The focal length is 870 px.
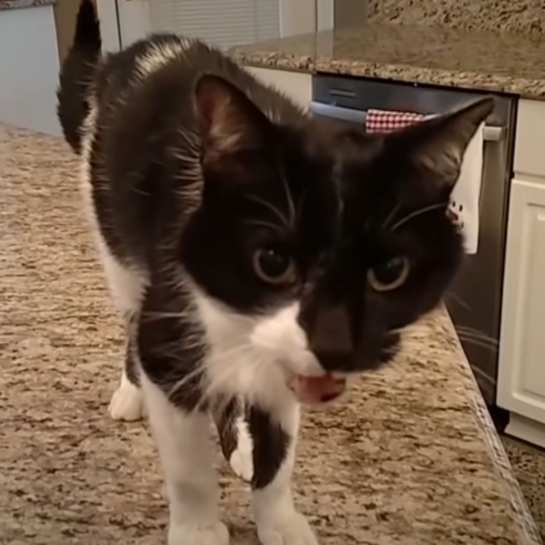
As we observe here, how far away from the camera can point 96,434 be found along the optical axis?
0.86m

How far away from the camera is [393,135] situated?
698 mm

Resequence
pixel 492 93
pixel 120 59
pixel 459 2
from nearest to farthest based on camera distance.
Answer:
pixel 120 59 → pixel 492 93 → pixel 459 2

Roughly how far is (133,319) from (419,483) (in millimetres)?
330

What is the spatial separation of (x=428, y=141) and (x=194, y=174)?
21cm

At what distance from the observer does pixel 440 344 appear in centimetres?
101

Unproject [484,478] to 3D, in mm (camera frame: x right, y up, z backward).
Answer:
(193, -188, -791)

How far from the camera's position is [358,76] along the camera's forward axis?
2.43m

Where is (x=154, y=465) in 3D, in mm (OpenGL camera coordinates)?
(-112, -183, -822)

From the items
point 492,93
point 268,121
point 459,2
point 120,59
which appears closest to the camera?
point 268,121

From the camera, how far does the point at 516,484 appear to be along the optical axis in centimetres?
80

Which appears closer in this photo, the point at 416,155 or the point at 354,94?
the point at 416,155

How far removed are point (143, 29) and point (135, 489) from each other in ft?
10.2

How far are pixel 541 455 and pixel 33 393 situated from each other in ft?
6.29

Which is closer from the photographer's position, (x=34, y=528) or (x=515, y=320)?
(x=34, y=528)

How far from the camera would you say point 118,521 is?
74 cm

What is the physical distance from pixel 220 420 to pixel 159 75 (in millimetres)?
411

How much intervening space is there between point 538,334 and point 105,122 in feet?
5.45

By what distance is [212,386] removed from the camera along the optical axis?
754mm

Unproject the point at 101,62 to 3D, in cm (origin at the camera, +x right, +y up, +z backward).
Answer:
(-24, 29, -120)

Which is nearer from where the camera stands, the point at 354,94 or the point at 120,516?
the point at 120,516

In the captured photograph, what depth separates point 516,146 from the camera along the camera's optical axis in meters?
2.19

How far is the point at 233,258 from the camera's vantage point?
70 centimetres
